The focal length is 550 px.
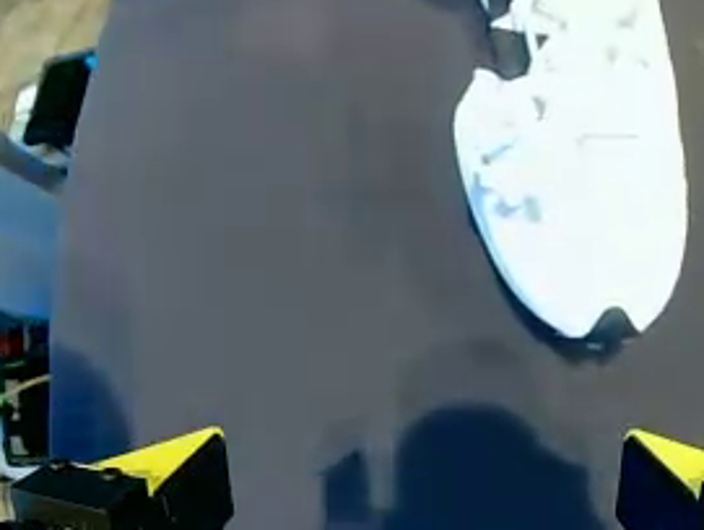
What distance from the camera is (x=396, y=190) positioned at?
291 millimetres

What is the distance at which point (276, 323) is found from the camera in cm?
28.9

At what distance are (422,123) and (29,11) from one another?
1987mm

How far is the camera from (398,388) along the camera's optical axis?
26.7 cm

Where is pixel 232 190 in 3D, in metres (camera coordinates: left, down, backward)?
(0.070, -0.043, -0.314)

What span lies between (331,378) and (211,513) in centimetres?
17.2

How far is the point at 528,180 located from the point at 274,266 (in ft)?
0.482

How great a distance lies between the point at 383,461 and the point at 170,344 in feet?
0.446

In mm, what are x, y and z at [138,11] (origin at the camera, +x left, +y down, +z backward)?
(173, -193, -373)

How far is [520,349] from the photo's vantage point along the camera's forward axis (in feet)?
0.846

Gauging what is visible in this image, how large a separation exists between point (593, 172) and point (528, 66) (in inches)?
2.27

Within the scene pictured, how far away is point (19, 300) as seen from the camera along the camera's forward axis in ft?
2.178

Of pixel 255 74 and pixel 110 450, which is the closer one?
pixel 110 450

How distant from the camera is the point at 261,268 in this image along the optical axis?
298 mm

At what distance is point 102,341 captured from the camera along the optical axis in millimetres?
312

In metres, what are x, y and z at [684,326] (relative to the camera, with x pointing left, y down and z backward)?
(-0.167, 0.033, -0.240)

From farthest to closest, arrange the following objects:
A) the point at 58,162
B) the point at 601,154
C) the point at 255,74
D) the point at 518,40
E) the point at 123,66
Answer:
1. the point at 58,162
2. the point at 123,66
3. the point at 255,74
4. the point at 518,40
5. the point at 601,154

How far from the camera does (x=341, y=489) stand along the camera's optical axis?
26.2cm

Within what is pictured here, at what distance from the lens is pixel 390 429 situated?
0.264m

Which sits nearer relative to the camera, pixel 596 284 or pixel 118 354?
pixel 596 284

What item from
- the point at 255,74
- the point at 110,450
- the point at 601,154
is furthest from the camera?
the point at 255,74

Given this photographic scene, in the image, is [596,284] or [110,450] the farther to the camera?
[110,450]

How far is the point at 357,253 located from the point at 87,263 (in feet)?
0.593
